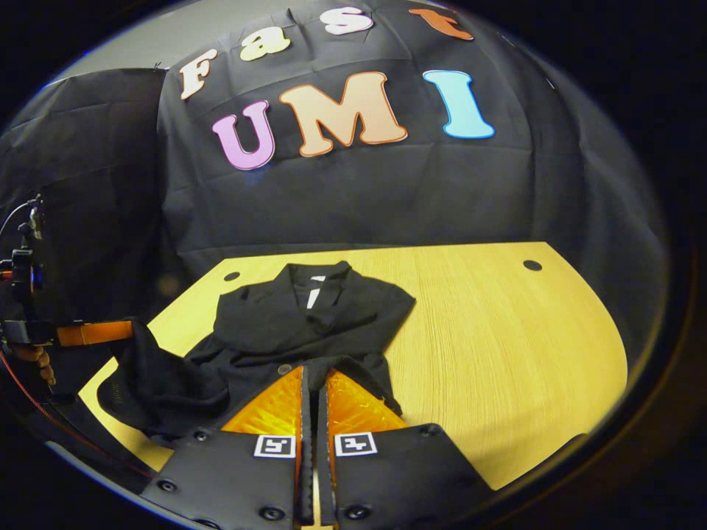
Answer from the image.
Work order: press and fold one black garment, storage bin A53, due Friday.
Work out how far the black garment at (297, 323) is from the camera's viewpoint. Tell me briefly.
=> It's roughly 15.0 inches from the lens.
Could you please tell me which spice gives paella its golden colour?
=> Saffron
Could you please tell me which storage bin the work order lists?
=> A53
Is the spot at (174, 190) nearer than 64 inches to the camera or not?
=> yes
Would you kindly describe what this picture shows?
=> A gripper with orange fingers faces a black garment on a light wooden table, with colourful letters reading "Fast UMI" on a dark cloth backdrop behind it.
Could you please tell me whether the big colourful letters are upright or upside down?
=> Upright
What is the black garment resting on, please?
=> A wooden table
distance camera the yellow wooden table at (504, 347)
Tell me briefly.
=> Its depth is about 12.1 inches.
